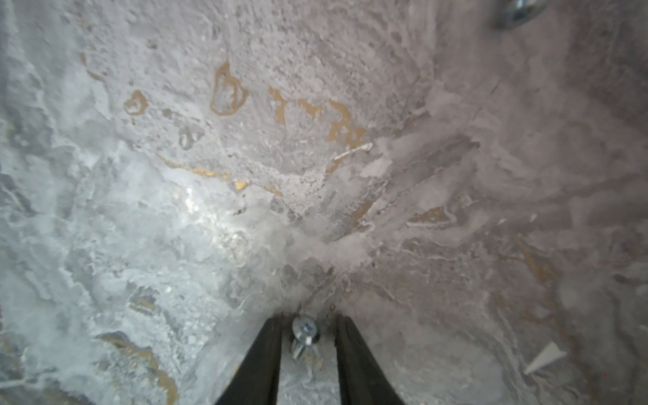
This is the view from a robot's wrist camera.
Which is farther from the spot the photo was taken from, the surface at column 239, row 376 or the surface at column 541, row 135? the surface at column 541, row 135
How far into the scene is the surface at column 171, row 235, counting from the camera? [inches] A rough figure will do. about 4 inches
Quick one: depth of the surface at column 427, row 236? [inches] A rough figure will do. about 4 inches
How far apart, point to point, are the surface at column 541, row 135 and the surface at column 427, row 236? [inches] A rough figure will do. about 2 inches
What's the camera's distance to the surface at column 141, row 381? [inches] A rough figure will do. about 4 inches
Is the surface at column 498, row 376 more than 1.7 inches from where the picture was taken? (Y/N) Y
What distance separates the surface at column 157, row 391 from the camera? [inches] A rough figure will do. about 4 inches
